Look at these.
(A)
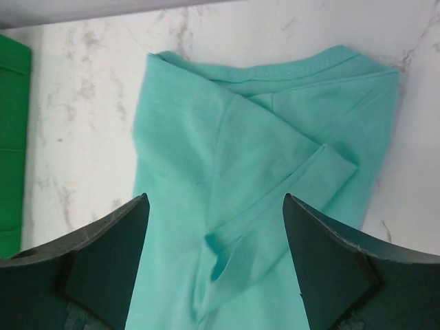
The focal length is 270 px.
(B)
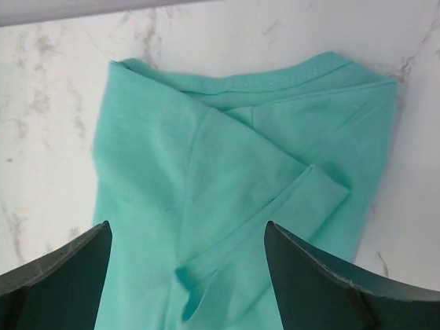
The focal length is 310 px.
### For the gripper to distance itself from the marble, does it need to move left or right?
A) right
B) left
A

